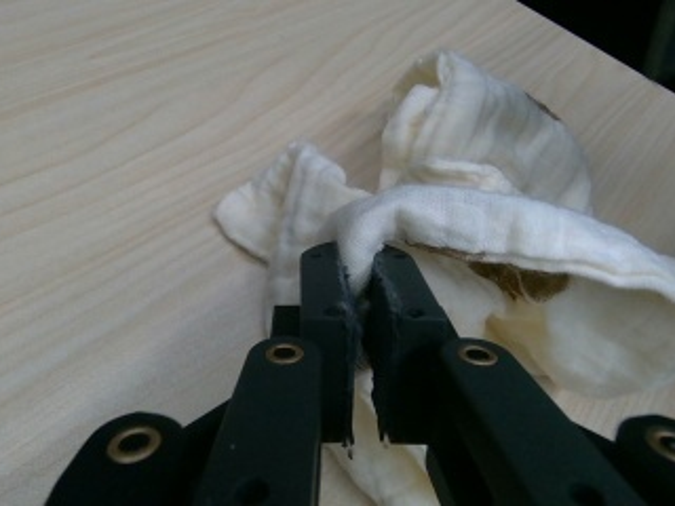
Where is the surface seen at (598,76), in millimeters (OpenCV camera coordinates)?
(180, -122, 325)

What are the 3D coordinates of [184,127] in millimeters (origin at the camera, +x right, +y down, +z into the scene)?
(-71, -58, 207)

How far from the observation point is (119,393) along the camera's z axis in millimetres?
137

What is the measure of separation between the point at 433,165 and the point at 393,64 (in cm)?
14.8

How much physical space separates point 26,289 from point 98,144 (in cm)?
7.3

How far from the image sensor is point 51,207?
167mm

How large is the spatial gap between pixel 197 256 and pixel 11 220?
0.068 meters

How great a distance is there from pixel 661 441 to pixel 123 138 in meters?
0.205

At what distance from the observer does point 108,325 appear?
148mm

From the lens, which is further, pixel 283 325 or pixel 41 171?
pixel 41 171

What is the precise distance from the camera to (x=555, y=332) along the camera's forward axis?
133 millimetres

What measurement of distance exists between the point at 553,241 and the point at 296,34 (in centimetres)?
22.7

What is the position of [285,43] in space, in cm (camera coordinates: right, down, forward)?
(-3.0, -12.2, 26.5)

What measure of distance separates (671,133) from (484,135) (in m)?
0.209

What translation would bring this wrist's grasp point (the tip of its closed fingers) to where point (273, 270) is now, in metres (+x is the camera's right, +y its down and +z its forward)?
(-0.027, -0.001, 0.052)

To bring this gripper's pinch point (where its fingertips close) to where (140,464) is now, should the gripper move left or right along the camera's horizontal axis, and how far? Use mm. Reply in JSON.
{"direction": "left", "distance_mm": 27}

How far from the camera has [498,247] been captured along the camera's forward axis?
9.8 cm

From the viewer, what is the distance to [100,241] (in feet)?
0.540

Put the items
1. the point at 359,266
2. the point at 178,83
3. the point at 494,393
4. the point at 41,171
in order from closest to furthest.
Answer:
the point at 494,393 < the point at 359,266 < the point at 41,171 < the point at 178,83

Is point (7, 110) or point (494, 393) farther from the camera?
point (7, 110)

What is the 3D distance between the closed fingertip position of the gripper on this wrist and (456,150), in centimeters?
7.7

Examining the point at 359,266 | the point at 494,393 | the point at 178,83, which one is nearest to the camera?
the point at 494,393

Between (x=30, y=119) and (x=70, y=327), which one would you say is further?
(x=30, y=119)

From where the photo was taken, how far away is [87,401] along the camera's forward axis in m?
0.134

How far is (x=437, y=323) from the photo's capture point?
7.7 cm

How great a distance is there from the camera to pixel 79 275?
15.5 centimetres

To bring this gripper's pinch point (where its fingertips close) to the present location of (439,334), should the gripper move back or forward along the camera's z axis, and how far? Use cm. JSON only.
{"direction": "back", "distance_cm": 3.7}
